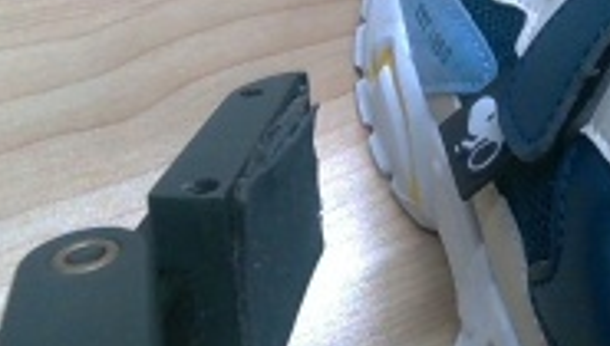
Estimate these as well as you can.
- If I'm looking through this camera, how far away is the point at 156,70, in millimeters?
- 194 mm
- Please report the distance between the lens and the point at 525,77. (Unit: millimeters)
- 108 mm
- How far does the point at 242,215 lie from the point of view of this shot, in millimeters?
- 78 mm
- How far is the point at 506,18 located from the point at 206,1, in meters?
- 0.09 m
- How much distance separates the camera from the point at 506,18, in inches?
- 6 in
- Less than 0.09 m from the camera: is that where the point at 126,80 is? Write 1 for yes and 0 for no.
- 0
